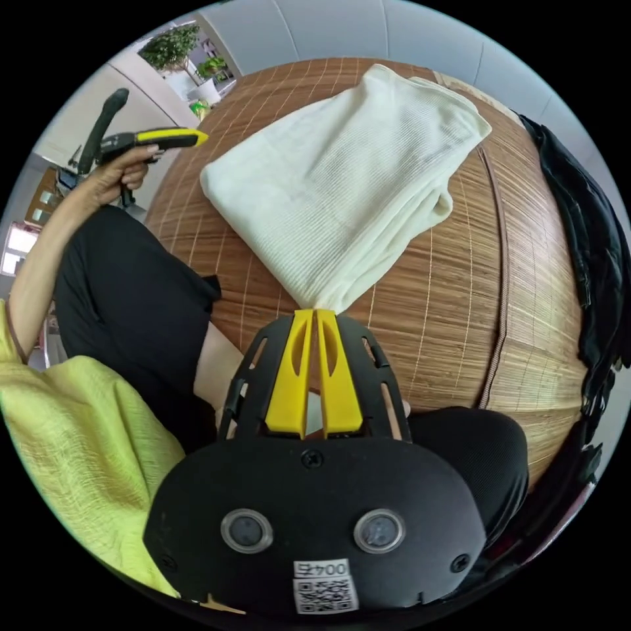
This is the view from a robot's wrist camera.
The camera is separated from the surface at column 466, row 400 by 186 millimetres.
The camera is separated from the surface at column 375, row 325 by 211 millimetres.
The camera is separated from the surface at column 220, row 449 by 45 millimetres.
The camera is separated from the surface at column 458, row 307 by 190 millimetres.
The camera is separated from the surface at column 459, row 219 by 186 millimetres.
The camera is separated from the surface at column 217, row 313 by 257 millimetres.
